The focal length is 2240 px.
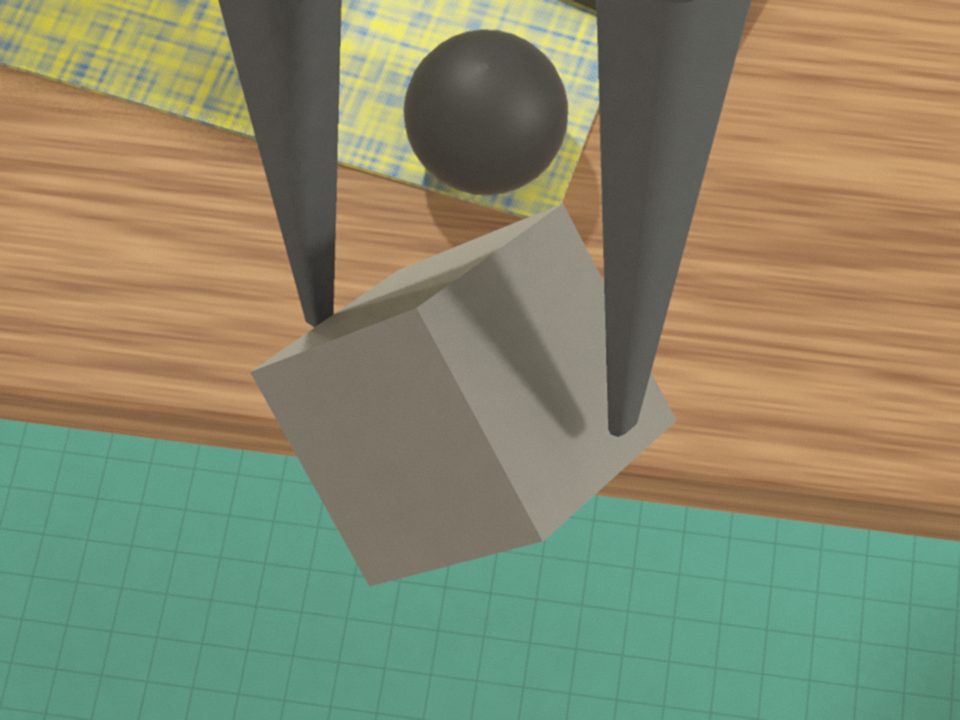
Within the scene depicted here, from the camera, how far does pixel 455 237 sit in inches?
30.83

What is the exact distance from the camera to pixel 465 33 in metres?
0.76

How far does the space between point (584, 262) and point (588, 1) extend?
384 mm

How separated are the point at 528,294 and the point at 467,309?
18 mm

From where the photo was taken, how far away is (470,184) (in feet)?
2.49

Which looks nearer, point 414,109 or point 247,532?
point 414,109

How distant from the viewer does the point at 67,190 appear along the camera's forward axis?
2.610ft

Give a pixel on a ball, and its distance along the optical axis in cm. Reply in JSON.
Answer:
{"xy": [486, 112], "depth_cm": 74.1}

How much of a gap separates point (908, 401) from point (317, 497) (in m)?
0.85

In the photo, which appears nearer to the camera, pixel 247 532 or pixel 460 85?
pixel 460 85

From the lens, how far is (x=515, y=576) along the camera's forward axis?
1533mm

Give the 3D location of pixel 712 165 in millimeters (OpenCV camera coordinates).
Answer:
(82, -69, 793)

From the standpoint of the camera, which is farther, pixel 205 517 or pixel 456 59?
pixel 205 517

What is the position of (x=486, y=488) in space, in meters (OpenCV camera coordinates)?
(0.001, 0.024, 0.423)

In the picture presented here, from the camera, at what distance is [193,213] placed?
0.79 m

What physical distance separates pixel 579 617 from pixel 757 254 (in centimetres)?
77.1

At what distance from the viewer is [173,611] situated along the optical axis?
152.8cm

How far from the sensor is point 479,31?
759 millimetres
